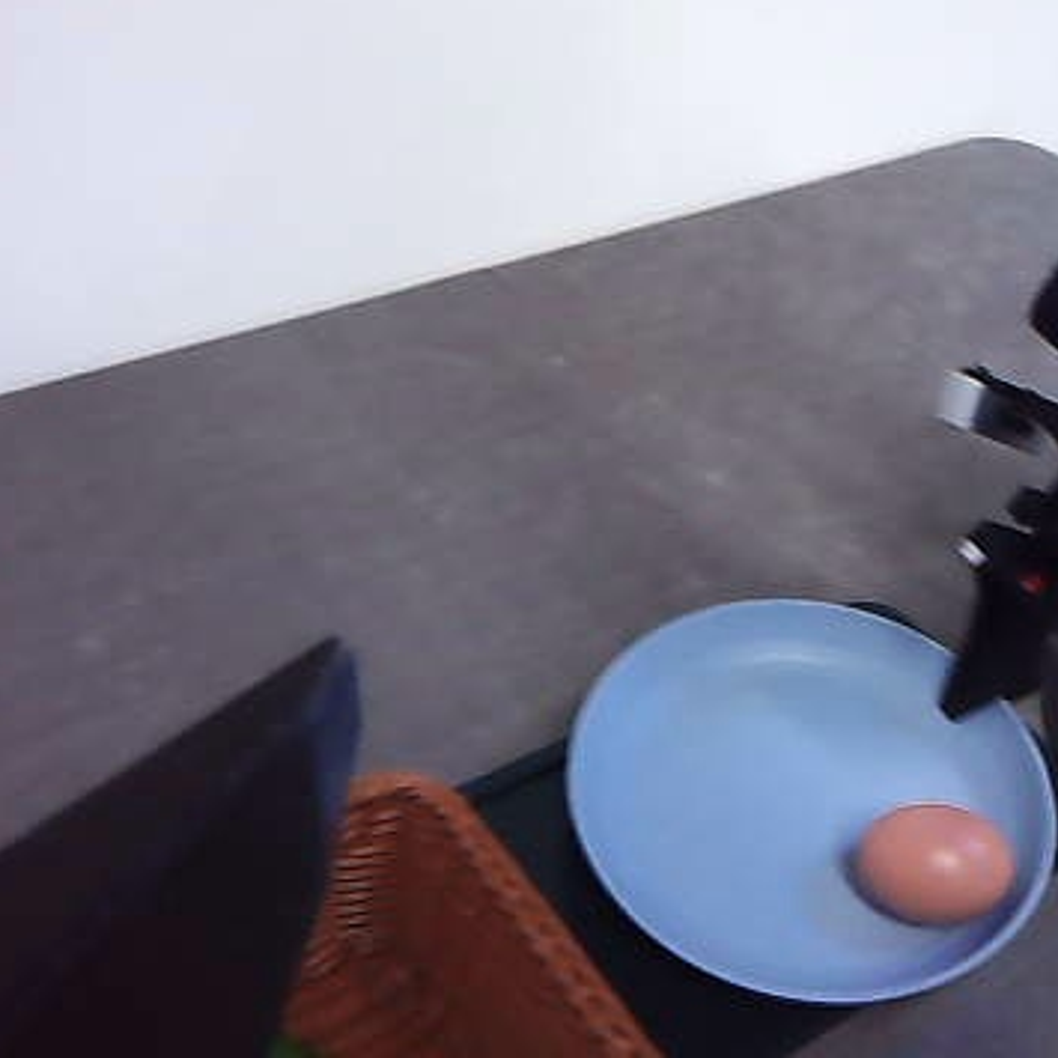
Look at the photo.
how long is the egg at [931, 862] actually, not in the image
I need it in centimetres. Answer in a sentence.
In the real world, the longest dimension of the egg at [931, 862] is about 6.4 centimetres.
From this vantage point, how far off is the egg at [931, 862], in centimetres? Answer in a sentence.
The distance between the lens and the egg at [931, 862] is 53.9 centimetres.
